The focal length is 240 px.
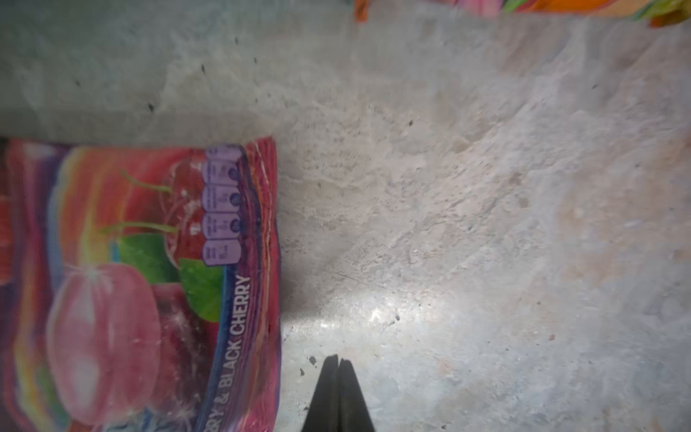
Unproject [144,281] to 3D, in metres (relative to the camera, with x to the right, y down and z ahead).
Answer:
(-0.059, 0.015, 0.075)

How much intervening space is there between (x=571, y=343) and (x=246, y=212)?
7.81 inches

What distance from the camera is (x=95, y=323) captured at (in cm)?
7.3

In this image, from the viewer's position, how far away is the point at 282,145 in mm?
106

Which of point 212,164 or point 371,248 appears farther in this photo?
point 371,248

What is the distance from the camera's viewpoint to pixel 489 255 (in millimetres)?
128

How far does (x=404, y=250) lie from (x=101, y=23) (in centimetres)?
15.1

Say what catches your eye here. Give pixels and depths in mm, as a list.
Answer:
- purple packet (149, 280): 75 mm

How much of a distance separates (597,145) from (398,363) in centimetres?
14.8

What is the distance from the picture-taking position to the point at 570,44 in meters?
0.112

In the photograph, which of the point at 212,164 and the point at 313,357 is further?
the point at 313,357

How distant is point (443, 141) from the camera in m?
0.114

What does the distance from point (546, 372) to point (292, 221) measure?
0.177 metres

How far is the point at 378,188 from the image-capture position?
0.115 meters

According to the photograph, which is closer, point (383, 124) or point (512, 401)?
point (383, 124)

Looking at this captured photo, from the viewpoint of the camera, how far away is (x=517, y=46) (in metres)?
0.109

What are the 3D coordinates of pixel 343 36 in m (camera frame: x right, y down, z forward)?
(0.004, -0.075, 0.101)

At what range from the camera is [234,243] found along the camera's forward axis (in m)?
0.080
